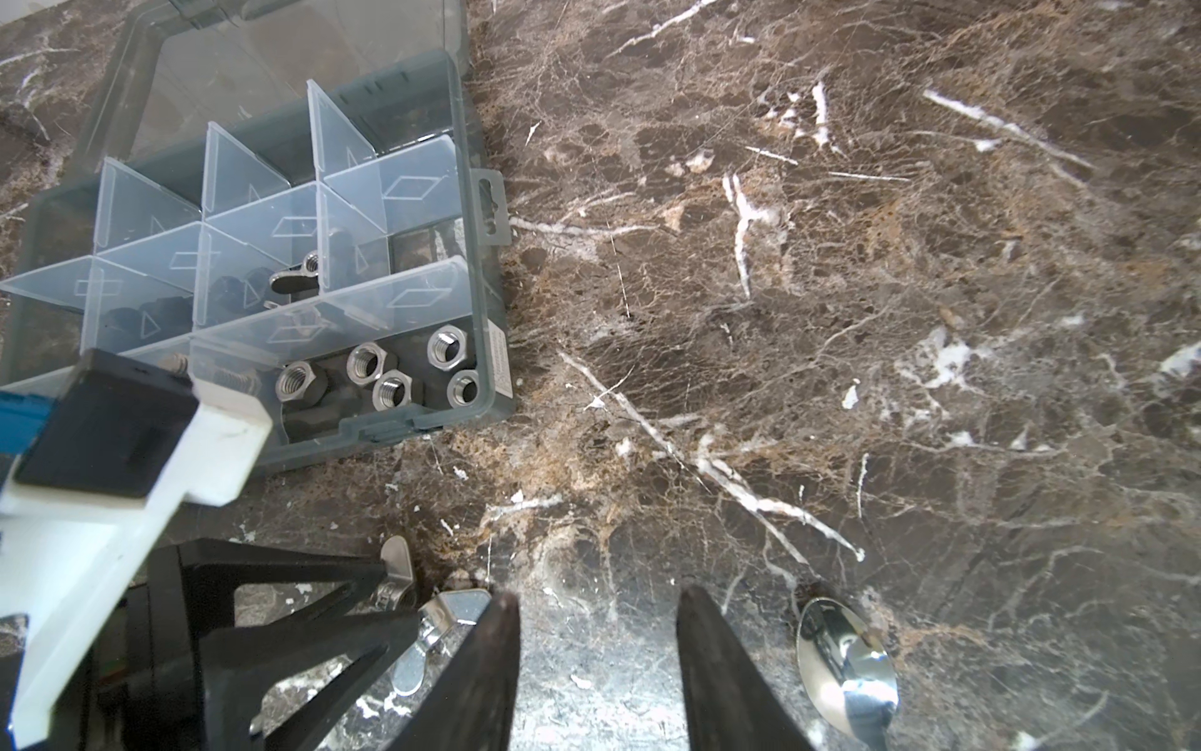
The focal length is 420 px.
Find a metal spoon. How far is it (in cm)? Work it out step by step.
Pixel: (844, 663)
Opposite edges: (811, 700), (884, 651)
Span in pixels = sqrt((884 - 811)^2 + (700 - 651)^2) = 88 px
Actual span ≈ 3.6 cm
Distance from the camera = focal length * actual span / span in pixels = 420 * 3.6 / 88 = 17.2 cm
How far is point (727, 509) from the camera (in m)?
0.204
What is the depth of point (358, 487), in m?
0.241
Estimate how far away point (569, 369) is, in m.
0.234
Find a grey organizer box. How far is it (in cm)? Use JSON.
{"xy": [398, 214], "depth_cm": 25.5}
